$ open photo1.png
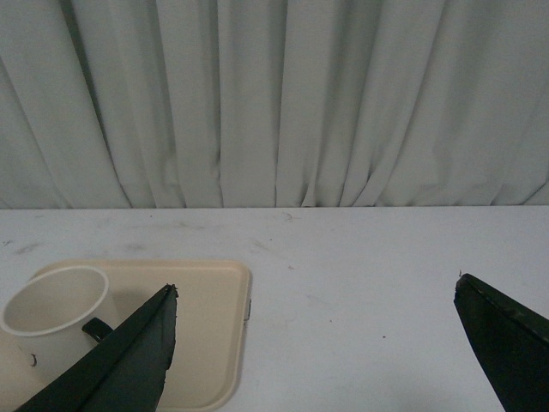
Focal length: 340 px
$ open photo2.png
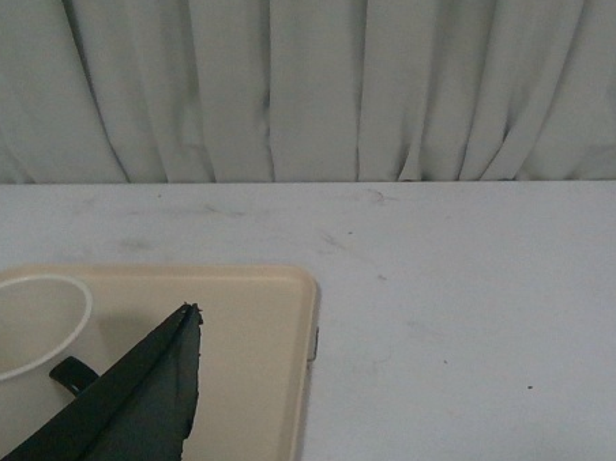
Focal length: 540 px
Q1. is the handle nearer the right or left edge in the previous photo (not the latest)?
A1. left

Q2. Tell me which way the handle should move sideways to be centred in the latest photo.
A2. right

